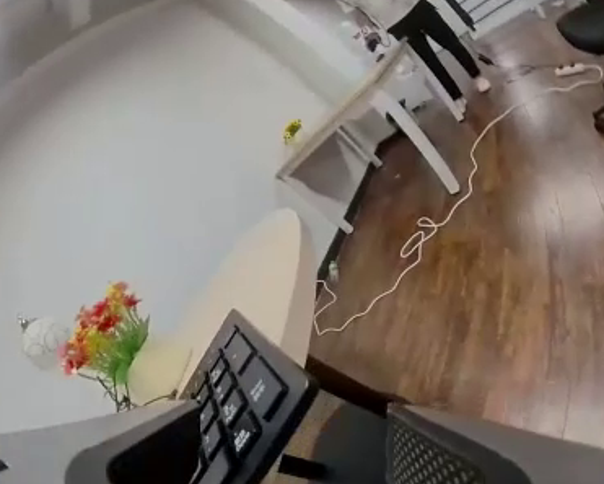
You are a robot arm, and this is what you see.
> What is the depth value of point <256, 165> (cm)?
183.3
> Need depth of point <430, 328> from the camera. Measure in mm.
953
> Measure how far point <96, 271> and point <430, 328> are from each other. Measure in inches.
67.1
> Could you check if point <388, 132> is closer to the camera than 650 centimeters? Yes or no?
Yes
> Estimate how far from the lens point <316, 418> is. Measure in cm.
104.2
